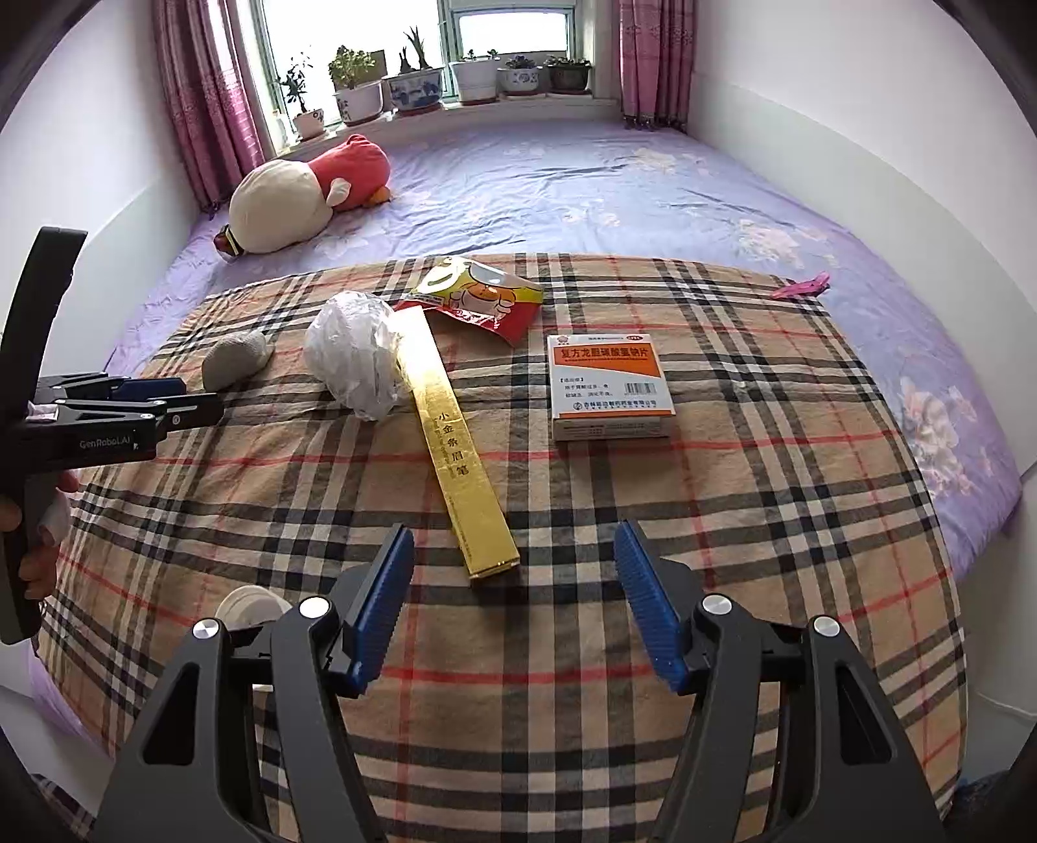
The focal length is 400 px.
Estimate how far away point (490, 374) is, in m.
0.19
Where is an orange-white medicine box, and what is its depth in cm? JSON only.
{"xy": [610, 383], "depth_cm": 16.0}
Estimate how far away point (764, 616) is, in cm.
10.8
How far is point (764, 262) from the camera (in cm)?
69.4
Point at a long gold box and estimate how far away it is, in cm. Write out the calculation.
Pixel: (457, 448)
Opposite edges: (428, 449), (470, 434)
Span in the image = sqrt((470 - 428)^2 + (449 - 434)^2) = 45 px
True span ≈ 1.7 cm
Distance from the camera = focal length * true span / span in the image = 400 * 1.7 / 45 = 15.1 cm
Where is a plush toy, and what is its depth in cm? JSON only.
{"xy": [305, 195], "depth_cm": 78.7}
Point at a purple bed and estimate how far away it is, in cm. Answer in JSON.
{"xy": [584, 189], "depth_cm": 93.1}
